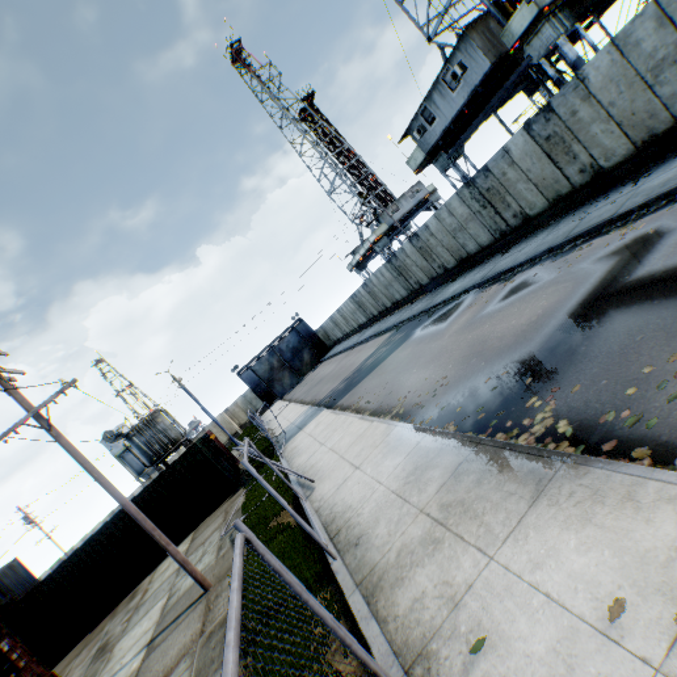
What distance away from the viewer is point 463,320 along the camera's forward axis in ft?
47.6

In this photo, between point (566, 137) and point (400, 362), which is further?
point (400, 362)

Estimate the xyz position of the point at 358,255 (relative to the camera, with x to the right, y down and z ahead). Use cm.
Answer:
(272, -1052, 5274)

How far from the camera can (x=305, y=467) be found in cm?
1358

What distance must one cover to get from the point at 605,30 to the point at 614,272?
21.5 meters

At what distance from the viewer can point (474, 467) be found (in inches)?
232

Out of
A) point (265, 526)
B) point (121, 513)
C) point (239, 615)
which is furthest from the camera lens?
point (121, 513)

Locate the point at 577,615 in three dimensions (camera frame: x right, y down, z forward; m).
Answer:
(1.83, 2.11, 3.12)

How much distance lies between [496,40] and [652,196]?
12.2 meters

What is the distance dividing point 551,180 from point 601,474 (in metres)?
13.7

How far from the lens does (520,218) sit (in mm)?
16980

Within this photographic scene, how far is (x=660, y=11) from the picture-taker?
9.38 metres

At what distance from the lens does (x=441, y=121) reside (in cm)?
2129

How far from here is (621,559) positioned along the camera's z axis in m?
3.20

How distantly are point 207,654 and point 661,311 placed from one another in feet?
30.9

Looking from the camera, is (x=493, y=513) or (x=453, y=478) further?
(x=453, y=478)

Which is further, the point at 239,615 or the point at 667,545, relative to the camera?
the point at 667,545

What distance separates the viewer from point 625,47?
10377 mm

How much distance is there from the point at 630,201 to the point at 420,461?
891 centimetres

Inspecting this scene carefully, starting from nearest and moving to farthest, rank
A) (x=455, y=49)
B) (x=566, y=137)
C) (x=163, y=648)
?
(x=163, y=648)
(x=566, y=137)
(x=455, y=49)

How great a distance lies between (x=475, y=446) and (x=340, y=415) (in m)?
10.1

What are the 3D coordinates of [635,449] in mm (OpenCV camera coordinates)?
(3101, 1152, 4220)

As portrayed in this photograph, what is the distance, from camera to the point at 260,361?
180ft
